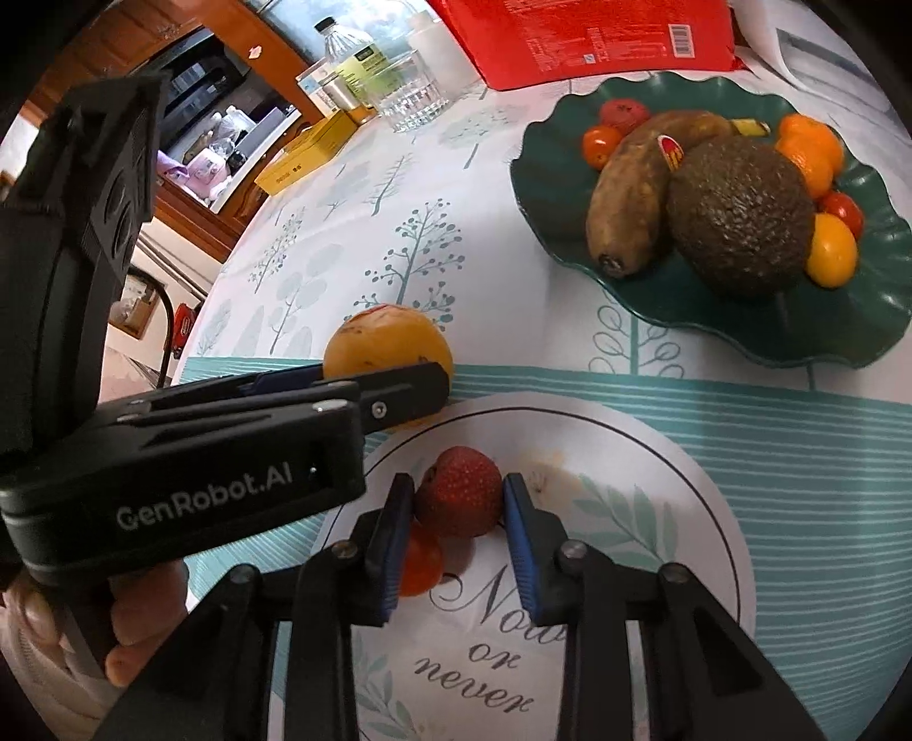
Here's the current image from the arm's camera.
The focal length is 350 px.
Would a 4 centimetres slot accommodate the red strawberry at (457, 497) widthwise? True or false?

True

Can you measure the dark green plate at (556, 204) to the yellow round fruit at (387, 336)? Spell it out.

Ten centimetres

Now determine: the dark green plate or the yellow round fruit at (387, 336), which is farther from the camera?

The dark green plate

